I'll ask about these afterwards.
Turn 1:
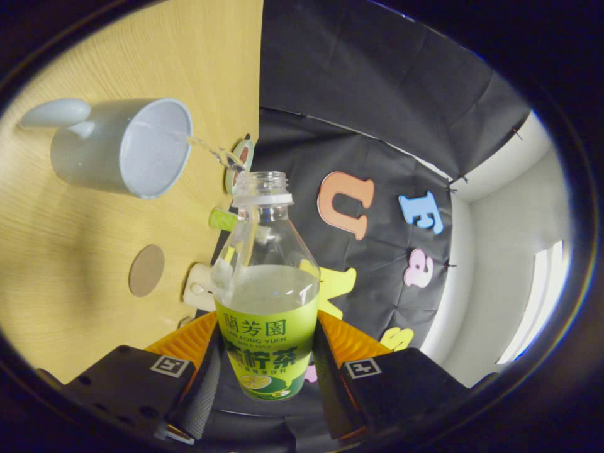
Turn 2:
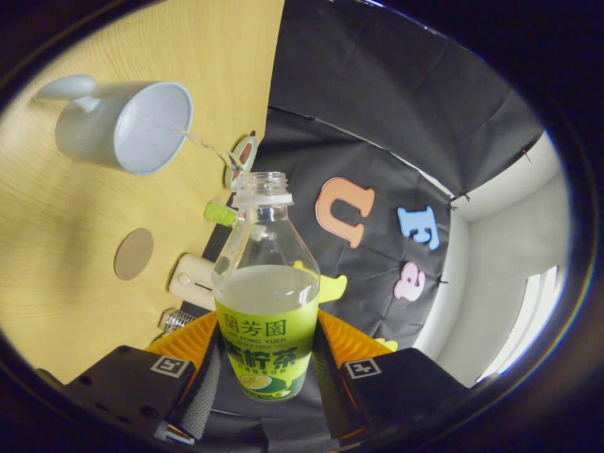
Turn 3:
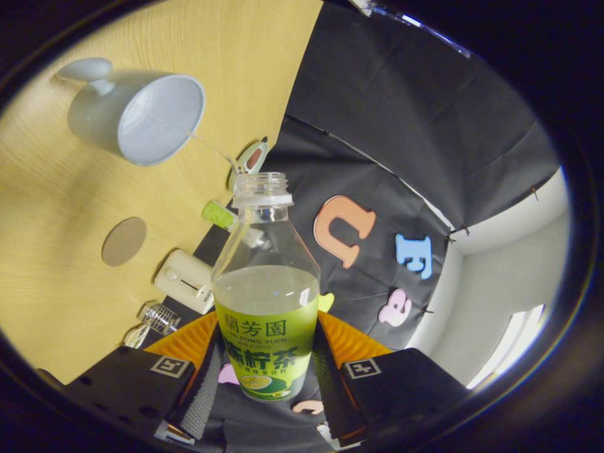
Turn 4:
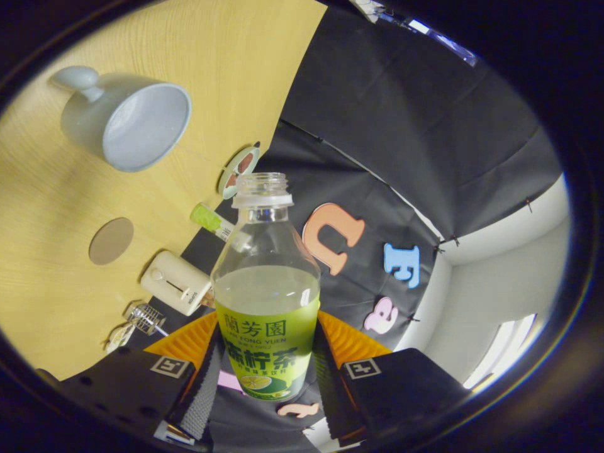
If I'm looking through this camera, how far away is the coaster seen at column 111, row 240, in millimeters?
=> Around 247 mm.
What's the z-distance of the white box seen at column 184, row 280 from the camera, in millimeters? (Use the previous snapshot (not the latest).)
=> Around 408 mm.
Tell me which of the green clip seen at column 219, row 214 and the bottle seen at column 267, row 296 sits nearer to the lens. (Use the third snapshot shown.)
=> The bottle.
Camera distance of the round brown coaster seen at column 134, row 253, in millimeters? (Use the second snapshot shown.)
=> Around 276 mm.
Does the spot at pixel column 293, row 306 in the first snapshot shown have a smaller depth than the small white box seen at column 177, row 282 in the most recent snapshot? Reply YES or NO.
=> YES.
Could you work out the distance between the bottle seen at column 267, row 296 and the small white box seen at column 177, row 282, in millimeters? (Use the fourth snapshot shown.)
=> Around 424 mm.
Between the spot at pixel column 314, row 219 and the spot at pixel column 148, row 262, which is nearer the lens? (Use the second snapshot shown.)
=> The spot at pixel column 148, row 262.
